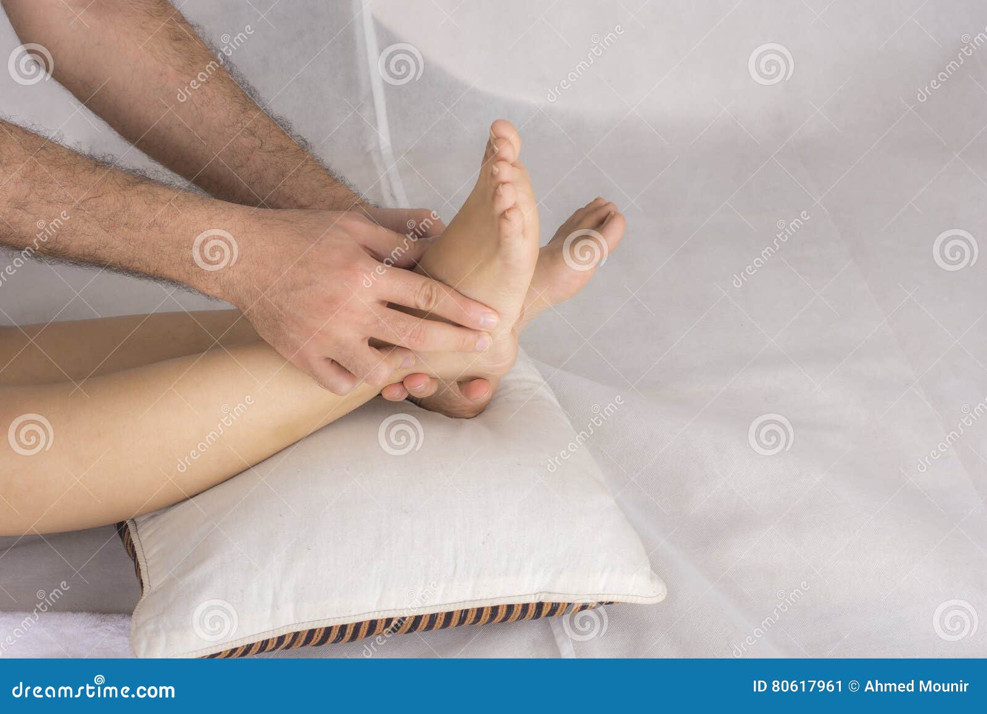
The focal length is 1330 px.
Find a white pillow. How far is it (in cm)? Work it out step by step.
Pixel: (390, 533)
Endpoints: (141, 577), (607, 493)
Apparent size = √((607 - 141)² + (577 - 493)²) = 474 px
Physical size ≈ 36.0 cm
Distance from the camera = focal length · physical size / apparent size = 1330 · 36.0 / 474 = 101.0 cm
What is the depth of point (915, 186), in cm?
148.0
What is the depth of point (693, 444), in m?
1.180
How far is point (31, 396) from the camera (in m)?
1.023
